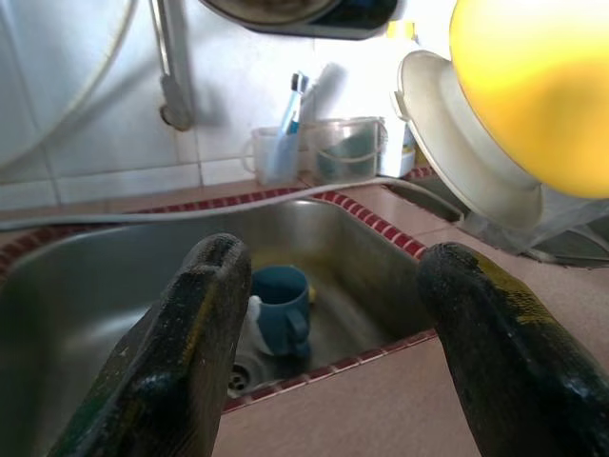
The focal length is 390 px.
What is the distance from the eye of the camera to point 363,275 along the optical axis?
1.651ft

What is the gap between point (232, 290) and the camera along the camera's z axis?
0.084 metres

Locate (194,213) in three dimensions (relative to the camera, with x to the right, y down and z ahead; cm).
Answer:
(-14.6, -1.4, 50.2)

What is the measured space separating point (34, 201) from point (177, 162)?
0.616 ft

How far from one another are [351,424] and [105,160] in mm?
470

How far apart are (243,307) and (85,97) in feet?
1.552

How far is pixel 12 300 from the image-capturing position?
1.230 feet

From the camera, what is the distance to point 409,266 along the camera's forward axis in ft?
1.360

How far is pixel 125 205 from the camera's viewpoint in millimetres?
515

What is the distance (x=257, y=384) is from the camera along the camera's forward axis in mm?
448

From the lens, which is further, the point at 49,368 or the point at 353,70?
the point at 353,70

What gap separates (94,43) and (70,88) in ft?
0.202

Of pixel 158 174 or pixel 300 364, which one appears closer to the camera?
pixel 300 364

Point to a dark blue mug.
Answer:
[283, 302]

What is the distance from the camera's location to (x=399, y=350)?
0.880 ft

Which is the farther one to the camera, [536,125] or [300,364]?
[300,364]

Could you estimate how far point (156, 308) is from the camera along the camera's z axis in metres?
0.068

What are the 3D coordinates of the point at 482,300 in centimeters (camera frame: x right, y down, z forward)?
(3.4, 1.5, 7.4)
